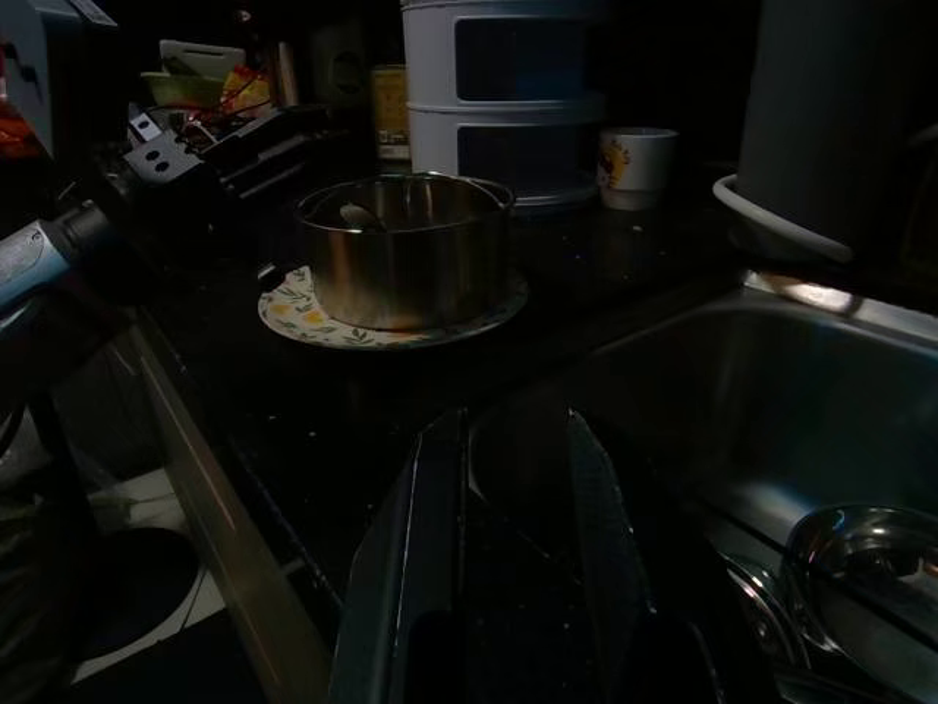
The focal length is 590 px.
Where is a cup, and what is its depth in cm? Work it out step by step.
Location: (636, 154)
Edge pixels: (599, 165), (667, 171)
Apparent span = sqrt((667 - 599)^2 + (171 - 165)^2) = 68 px
Physical span ≈ 7.6 cm
Distance = focal length * physical span / apparent span = 590 * 7.6 / 68 = 65.9 cm
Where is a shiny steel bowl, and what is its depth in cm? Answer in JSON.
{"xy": [412, 257], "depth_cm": 36.1}
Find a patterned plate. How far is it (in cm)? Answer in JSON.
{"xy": [290, 311], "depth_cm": 41.5}
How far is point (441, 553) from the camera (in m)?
0.07
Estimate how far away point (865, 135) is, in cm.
45.2
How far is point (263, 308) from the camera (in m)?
0.41
